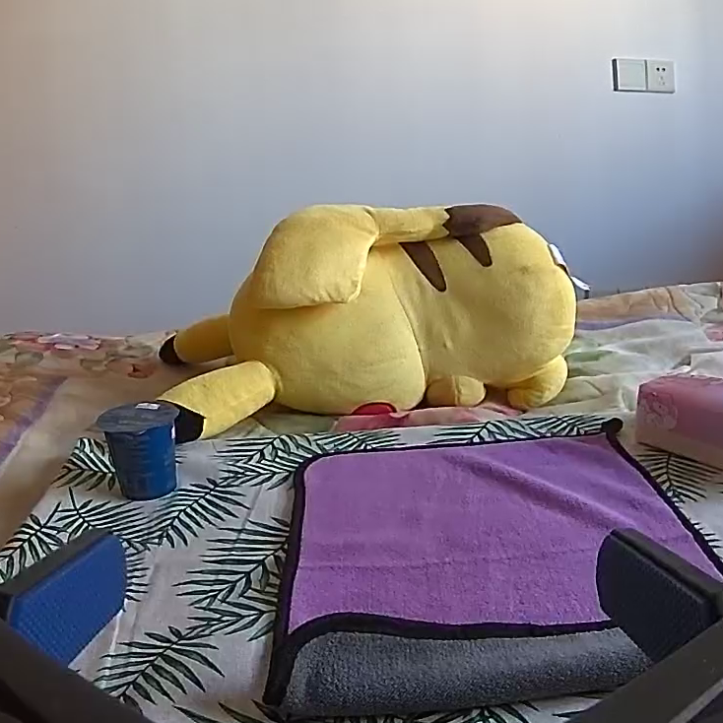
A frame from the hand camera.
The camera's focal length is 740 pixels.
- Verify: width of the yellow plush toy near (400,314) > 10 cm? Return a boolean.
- True
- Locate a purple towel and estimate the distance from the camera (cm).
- (459,531), 49.4 cm
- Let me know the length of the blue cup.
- 7.7 cm.
